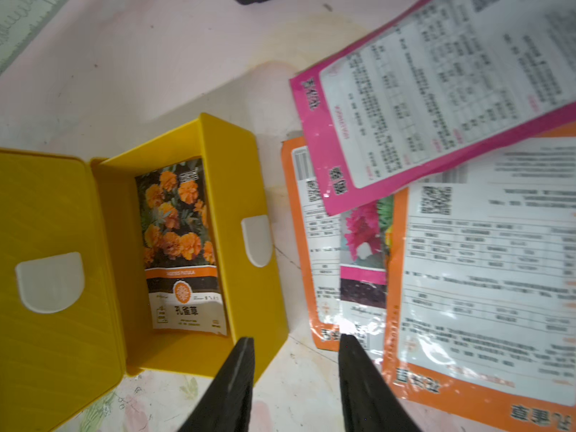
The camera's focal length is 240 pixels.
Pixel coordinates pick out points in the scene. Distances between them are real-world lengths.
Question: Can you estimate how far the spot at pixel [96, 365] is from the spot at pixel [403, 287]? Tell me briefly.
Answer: Around 24.5 centimeters.

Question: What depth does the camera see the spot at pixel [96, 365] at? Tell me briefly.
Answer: Maybe 20.0 centimeters.

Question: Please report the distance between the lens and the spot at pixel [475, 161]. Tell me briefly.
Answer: Looks like 14.4 centimeters.

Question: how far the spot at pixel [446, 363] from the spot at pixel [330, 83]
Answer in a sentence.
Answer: I'd say 19.9 centimeters.

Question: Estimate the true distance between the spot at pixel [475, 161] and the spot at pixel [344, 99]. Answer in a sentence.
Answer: The distance is about 9.2 centimeters.

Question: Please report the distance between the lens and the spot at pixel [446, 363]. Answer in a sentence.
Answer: It's roughly 15.9 centimeters from the lens.

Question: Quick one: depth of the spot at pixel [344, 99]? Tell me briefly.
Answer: Approximately 17.2 centimeters.

